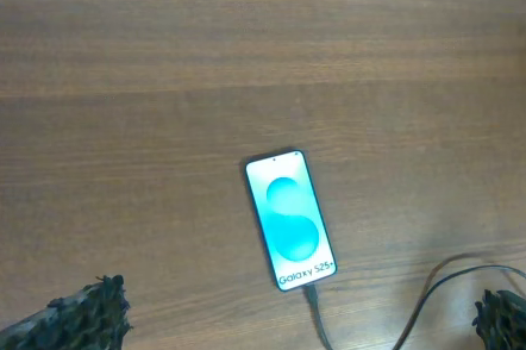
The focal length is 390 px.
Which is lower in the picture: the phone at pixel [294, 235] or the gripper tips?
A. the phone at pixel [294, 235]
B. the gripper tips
B.
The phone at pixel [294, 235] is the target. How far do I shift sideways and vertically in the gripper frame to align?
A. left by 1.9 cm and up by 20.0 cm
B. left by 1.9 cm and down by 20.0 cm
B.
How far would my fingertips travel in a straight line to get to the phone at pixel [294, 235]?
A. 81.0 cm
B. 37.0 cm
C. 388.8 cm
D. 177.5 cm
B.
